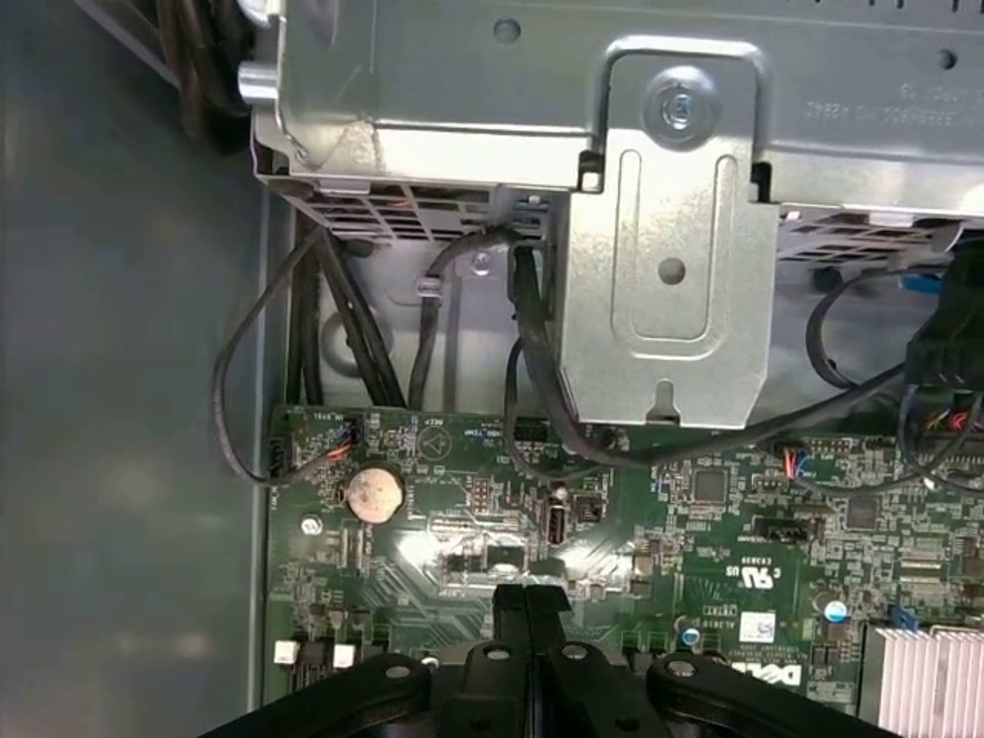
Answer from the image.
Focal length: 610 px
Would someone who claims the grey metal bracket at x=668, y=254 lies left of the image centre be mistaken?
yes
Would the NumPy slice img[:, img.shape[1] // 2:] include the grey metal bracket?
yes
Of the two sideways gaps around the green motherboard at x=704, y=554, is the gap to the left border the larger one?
yes
